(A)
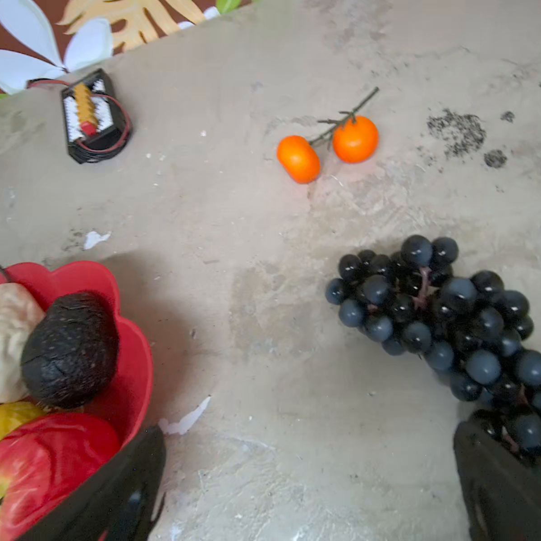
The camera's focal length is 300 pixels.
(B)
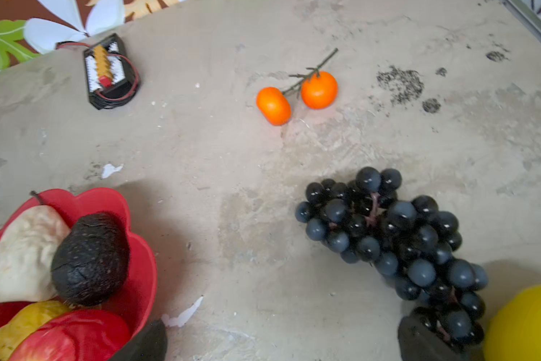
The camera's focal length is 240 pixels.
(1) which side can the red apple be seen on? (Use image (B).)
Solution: left
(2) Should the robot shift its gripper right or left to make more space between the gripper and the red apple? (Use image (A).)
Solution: right
